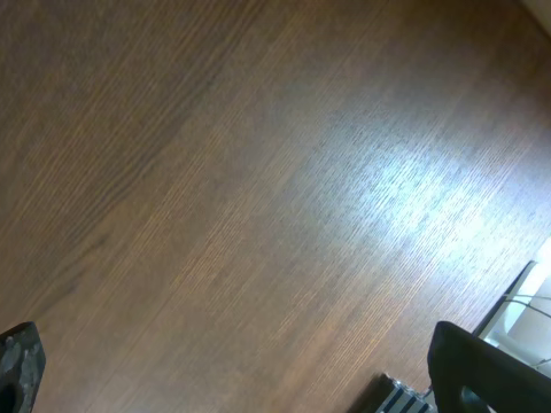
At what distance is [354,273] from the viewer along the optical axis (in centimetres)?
37.2

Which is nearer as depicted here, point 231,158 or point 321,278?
point 231,158

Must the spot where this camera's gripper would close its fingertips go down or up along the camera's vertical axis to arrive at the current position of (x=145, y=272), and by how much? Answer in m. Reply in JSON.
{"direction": "down", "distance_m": 0.023}

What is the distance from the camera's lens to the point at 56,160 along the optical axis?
0.906 feet

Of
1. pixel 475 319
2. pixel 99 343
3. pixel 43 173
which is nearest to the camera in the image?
pixel 43 173

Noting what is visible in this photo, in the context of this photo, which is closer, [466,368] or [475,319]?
[466,368]

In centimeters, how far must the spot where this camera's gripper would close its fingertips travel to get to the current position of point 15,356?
5.1

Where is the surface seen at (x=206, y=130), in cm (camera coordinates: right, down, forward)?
(-5.8, -6.3, 30.3)

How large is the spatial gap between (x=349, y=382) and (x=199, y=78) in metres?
0.337

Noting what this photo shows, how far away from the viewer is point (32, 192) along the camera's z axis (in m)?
0.276

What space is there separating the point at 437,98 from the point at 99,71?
0.293 meters

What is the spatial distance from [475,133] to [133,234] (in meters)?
0.330

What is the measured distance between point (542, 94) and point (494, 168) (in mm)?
82

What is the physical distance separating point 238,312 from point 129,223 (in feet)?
0.428

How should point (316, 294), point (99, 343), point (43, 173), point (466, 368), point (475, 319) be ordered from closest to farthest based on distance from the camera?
point (466, 368) → point (43, 173) → point (99, 343) → point (316, 294) → point (475, 319)

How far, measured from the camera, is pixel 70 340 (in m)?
0.310

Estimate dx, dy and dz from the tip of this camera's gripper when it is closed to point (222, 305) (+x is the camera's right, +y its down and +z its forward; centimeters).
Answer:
(-4.0, 5.7, 24.7)

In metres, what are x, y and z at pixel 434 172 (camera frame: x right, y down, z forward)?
(0.150, -0.032, 0.370)

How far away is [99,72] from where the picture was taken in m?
0.272

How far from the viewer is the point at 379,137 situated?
346 mm

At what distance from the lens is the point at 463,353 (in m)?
0.085

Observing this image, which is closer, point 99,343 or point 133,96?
point 133,96

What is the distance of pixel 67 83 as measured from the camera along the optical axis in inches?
10.50

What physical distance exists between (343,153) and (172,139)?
15.1cm

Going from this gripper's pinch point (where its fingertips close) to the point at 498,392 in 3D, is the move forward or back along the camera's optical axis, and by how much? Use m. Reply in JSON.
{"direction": "back", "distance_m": 0.020}

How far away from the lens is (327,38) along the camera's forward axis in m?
0.314

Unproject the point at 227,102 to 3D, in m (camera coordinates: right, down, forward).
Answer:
(-0.040, -0.085, 0.303)
